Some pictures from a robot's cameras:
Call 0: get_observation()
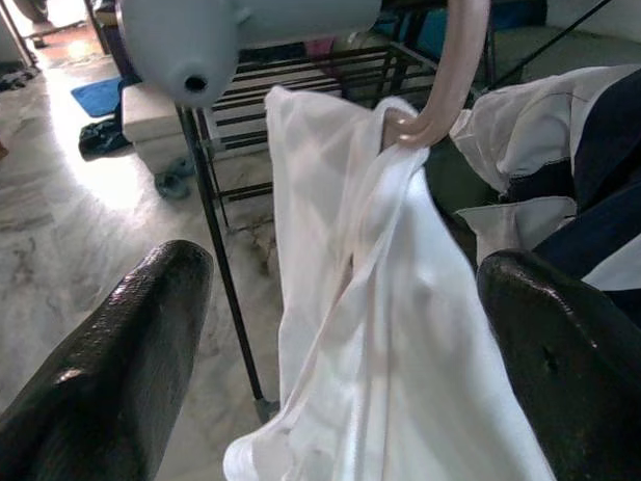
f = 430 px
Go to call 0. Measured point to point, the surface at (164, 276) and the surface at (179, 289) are 0.4 centimeters apart.
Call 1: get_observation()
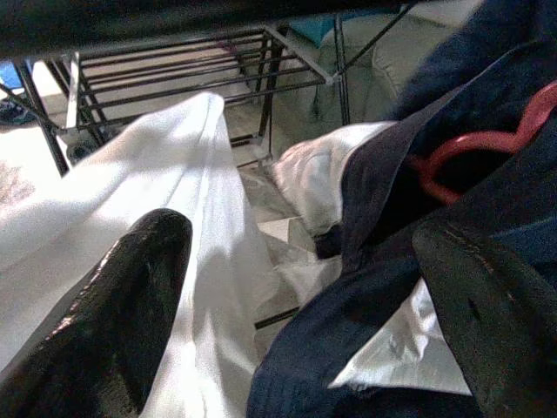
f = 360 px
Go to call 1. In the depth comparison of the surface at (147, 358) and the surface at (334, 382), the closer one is the surface at (147, 358).
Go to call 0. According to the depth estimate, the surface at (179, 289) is 7.9 centimeters from the camera.
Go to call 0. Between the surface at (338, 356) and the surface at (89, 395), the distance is 12.2 centimeters.
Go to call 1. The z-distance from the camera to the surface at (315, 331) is 15.1 centimeters.
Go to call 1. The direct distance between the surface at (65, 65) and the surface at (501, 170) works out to 85.9 centimeters.
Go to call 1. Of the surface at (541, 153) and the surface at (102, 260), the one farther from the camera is the surface at (541, 153).
